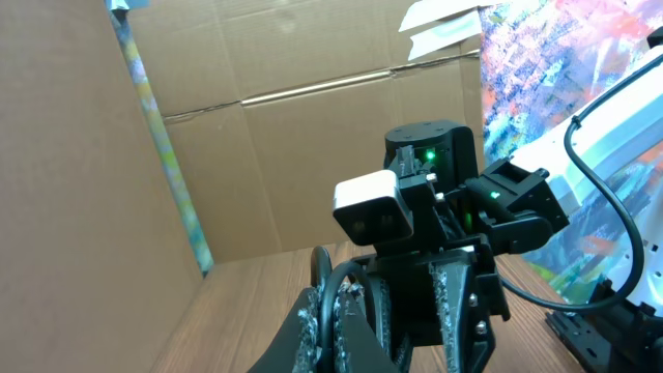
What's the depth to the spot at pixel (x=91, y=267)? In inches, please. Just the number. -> 22.6
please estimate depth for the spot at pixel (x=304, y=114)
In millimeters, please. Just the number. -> 861
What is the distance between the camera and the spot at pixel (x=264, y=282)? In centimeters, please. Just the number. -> 87.3
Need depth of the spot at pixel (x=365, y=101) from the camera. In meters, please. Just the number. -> 0.850
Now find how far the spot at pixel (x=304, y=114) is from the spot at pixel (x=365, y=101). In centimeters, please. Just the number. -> 15.9
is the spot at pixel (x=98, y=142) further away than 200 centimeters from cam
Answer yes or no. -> No
